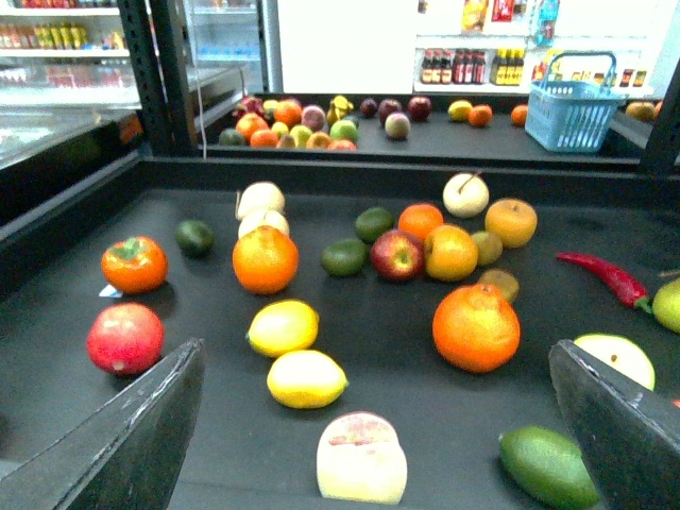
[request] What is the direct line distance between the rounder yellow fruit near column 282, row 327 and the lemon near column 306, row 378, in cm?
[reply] Around 8.6 cm, point to point.
